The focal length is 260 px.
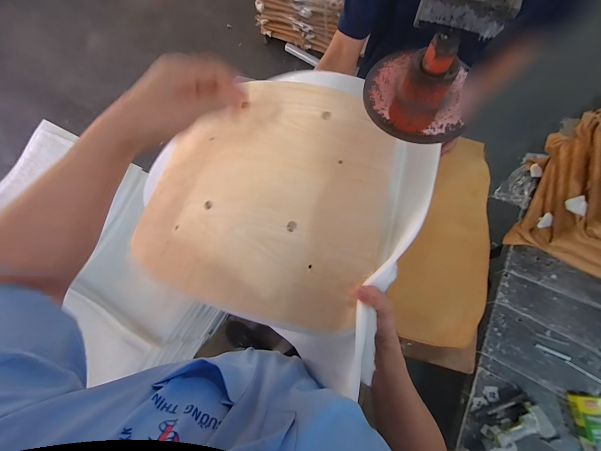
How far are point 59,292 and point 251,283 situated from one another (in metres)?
0.246

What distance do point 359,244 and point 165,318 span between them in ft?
3.097

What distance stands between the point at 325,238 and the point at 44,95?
239.8 centimetres

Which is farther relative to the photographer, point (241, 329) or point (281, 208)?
point (241, 329)

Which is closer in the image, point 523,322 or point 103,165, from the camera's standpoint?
point 103,165

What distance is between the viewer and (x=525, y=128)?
2112 millimetres

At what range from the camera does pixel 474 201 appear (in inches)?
27.22

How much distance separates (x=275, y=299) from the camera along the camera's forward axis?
1.391 ft

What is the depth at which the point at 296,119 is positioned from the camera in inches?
19.45

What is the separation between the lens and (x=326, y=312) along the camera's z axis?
0.419m

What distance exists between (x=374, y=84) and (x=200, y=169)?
35.6 centimetres

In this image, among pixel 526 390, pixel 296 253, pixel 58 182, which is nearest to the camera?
pixel 58 182

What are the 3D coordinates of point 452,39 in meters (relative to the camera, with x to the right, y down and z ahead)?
(0.153, -0.187, 0.262)

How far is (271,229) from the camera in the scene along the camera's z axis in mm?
458

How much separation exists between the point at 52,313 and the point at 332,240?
35.0 centimetres

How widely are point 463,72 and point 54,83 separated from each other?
97.50 inches

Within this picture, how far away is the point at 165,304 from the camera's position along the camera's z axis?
3.418 ft

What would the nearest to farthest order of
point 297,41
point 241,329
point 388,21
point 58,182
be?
1. point 58,182
2. point 388,21
3. point 241,329
4. point 297,41

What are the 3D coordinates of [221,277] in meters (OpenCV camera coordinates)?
(-0.134, 0.089, 0.443)

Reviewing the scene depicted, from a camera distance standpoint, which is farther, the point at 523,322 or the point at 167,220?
the point at 523,322

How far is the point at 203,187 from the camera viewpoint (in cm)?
51.0

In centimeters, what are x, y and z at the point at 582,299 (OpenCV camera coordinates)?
(98.6, 26.0, 91.1)

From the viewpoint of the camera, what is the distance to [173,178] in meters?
0.534
